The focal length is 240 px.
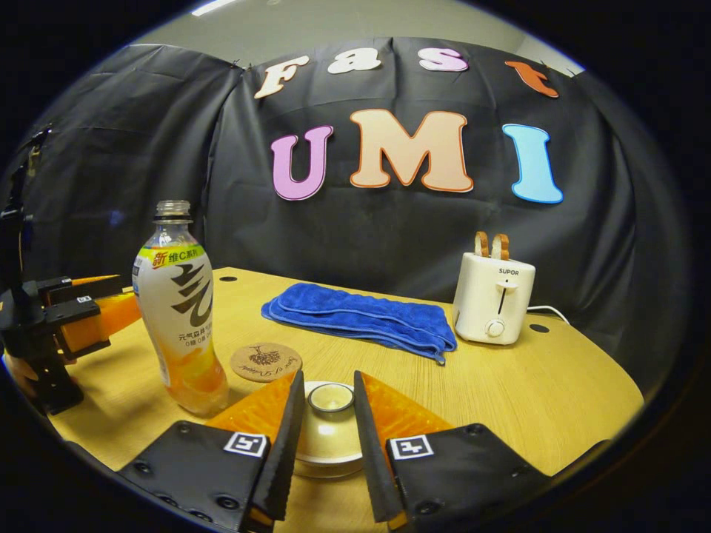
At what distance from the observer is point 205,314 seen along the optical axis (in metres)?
0.124

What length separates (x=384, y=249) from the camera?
28.66 inches

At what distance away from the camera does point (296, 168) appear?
2.588ft

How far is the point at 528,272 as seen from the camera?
32.5 cm

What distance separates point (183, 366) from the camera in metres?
0.115

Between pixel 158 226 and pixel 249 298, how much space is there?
448mm

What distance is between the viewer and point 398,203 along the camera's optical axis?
700 millimetres

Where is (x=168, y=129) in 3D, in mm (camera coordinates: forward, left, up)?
(683, 873, 768)

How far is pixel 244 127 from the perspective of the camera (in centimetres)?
86.6

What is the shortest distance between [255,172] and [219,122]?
0.529 m

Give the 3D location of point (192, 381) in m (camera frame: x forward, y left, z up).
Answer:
(0.120, 0.113, -0.092)

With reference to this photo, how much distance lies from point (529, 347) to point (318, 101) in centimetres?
111.7

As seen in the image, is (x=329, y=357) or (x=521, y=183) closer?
(x=329, y=357)

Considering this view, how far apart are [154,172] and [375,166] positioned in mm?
954

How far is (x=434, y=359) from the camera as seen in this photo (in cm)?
31.4

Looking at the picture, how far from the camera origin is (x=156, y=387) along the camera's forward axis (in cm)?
16.4

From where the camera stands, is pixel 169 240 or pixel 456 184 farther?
pixel 456 184

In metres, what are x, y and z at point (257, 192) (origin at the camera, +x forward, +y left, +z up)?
(0.853, 0.385, 0.337)

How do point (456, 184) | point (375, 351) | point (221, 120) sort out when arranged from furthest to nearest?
point (221, 120), point (456, 184), point (375, 351)

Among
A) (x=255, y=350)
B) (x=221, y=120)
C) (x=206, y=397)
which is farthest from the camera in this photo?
(x=221, y=120)

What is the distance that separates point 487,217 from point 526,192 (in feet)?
0.544

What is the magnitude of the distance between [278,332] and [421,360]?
0.231 m

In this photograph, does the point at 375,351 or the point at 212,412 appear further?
the point at 375,351
